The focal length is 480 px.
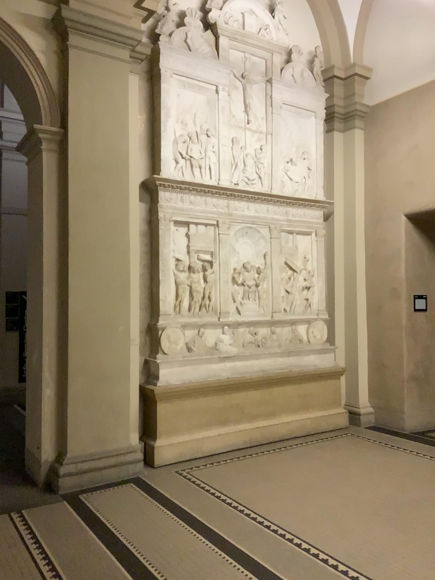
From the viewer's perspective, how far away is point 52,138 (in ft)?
14.5

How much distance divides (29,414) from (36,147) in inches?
95.6

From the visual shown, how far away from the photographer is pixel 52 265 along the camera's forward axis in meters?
4.43

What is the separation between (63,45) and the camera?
4391 millimetres

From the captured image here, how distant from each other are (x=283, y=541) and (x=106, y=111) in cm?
391

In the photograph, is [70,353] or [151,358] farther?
[151,358]

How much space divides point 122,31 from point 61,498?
4.19m

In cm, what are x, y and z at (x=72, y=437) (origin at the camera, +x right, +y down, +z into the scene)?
(-128, 136, 429)

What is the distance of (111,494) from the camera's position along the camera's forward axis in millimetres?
4016

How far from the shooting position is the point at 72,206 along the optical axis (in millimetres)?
4398

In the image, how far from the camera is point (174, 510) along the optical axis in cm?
369

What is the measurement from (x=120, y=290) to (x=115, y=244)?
17.0 inches

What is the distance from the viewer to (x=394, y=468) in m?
4.53

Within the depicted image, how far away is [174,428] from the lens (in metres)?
4.90

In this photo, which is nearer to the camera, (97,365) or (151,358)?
(97,365)

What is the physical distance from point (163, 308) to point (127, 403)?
3.29 feet

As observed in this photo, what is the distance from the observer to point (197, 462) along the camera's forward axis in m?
4.77

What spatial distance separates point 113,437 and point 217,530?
151cm

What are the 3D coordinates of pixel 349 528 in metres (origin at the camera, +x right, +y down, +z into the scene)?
(0.93, 1.72, 3.41)

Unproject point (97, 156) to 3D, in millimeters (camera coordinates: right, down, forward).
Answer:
(-1109, -1185, 4508)
